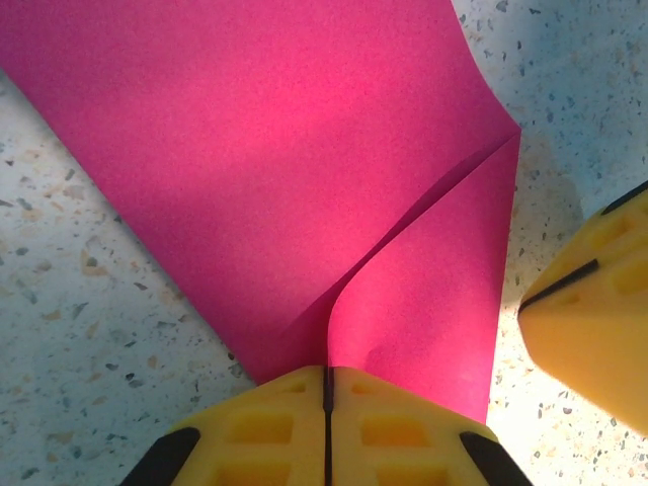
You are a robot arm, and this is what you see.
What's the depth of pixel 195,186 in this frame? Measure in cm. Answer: 8.4
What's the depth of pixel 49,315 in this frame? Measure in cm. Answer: 7.6
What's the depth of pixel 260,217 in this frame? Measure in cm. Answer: 8.9
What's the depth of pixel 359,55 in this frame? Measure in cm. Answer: 9.6
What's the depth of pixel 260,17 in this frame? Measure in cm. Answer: 8.7
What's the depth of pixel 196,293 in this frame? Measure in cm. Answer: 8.5
